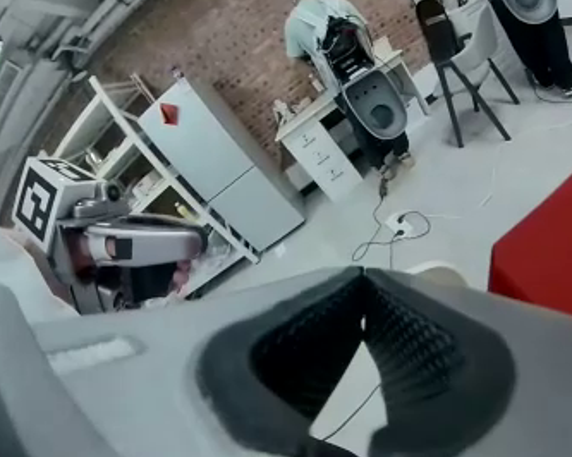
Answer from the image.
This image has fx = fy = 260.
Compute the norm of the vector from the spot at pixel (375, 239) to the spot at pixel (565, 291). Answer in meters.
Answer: approximately 1.44 m
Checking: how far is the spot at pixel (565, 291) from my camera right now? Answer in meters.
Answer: approximately 0.14 m
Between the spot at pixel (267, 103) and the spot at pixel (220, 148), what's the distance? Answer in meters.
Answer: approximately 0.73 m
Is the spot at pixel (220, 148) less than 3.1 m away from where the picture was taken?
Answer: yes
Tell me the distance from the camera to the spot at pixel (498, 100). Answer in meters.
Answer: approximately 1.35 m
